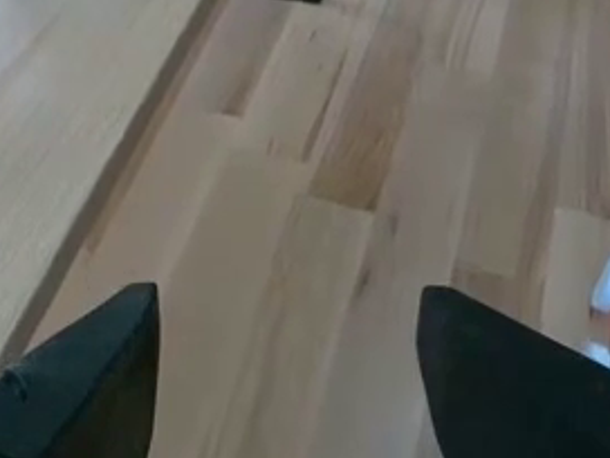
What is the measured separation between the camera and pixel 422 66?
0.45 meters

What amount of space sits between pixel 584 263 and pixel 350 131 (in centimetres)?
14.0

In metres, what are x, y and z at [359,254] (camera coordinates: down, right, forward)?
(0.013, 0.027, 0.373)

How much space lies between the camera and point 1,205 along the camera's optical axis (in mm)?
211

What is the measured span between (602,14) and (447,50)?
0.10 m

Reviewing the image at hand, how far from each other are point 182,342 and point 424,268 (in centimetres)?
12.4

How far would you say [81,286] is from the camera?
0.36 metres

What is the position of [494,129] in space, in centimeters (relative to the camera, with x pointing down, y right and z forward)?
(-5.7, 10.5, 41.9)

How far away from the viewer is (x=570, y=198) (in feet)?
1.29

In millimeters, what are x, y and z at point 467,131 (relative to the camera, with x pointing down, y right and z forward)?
(-55, 90, 418)

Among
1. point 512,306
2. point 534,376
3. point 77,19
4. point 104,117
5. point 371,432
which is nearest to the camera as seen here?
point 534,376

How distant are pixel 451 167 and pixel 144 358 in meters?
0.33

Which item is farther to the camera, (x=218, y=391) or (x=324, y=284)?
(x=324, y=284)

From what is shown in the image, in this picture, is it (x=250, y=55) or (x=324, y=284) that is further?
(x=250, y=55)

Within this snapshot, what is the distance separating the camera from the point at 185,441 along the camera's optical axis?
0.32 m

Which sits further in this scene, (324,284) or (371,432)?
(324,284)

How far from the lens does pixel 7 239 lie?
0.20 meters

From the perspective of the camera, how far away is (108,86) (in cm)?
23.7

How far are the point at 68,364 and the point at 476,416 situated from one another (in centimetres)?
4.8

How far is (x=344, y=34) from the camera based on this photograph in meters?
0.46

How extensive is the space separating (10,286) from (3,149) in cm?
5.1

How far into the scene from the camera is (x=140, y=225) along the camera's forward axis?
1.251 ft

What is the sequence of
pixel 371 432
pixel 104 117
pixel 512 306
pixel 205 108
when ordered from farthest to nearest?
pixel 205 108
pixel 512 306
pixel 371 432
pixel 104 117
